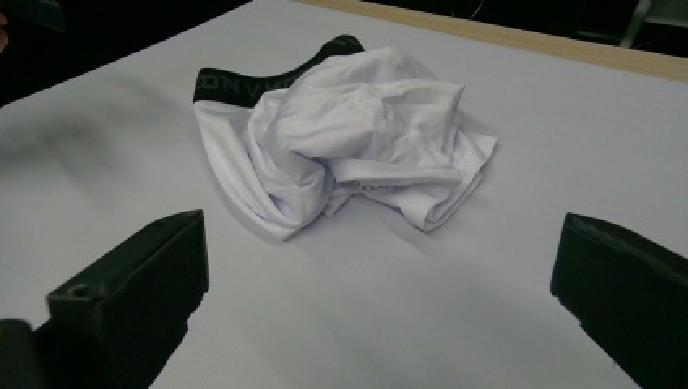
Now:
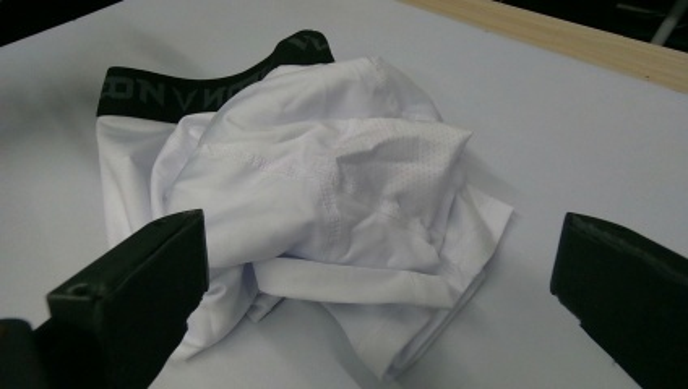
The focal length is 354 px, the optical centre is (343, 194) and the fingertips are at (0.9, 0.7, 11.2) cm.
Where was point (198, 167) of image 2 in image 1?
[291, 111]
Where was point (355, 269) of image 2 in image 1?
[398, 165]
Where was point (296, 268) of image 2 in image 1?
[361, 163]
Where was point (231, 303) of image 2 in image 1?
[319, 192]
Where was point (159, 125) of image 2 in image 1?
[236, 108]
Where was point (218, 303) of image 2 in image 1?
[312, 191]
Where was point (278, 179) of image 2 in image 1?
[346, 112]
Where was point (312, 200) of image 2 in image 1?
[370, 120]
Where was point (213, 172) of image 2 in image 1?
[302, 111]
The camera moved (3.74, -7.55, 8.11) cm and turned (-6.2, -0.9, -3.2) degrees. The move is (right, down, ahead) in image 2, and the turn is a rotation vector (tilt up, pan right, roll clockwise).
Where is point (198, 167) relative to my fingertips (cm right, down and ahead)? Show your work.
In image 1: (291, 111)
Lens distortion: small
With the camera's turn undone = (291, 111) rotated by (6.2, 0.9, 3.2) degrees = (301, 67)
Disparity in x = 301 - 198 = 103 px
Pixels from centre = 301 - 343 = -42 px
Depth = (focal length * move right - pixels from centre * move ahead) / disparity = (354 * 3.74 - (-42) * 8.11) / 103 = (1323.96 - (-340.62)) / 103 = 1664.58 / 103 = 16.2 cm
Right of the camera = (x - centre x) * depth / focal length = (198 - 343) * 16.2 / 354 = -6.6 cm
Down from the camera = (y - centre y) * depth / focal length = (167 - 194) * 16.2 / 354 = -1.2 cm
Offset = (right, down, depth) - fingertips = (-6.6, -1.2, 16.2) - (0.9, 0.7, 11.2) = (-7.5, -1.9, 5.0) cm
Would the fingertips close on that exact spot? no
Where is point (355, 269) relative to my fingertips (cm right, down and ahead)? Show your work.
In image 1: (398, 165)
Lens distortion: small
With the camera's turn undone = (398, 165) rotated by (6.2, 0.9, 3.2) degrees = (407, 129)
Disparity in y = 129 - 269 = -140 px
Pixels from centre = 129 - 194 = -65 px
Depth = (focal length * move down - pixels from centre * move ahead) / disparity = (354 * (-7.55) - (-65) * 8.11) / (-140) = (-2672.7 - (-527.15)) / (-140) = -2145.55 / (-140) = 15.3 cm
Right of the camera = (x - centre x) * depth / focal length = (355 - 343) * 15.3 / 354 = 0.5 cm
Down from the camera = (y - centre y) * depth / focal length = (269 - 194) * 15.3 / 354 = 3.2 cm
Offset = (right, down, depth) - fingertips = (0.5, 3.2, 15.3) - (0.9, 0.7, 11.2) = (-0.4, 2.5, 4.1) cm
Would the fingertips close on that exact spot? no
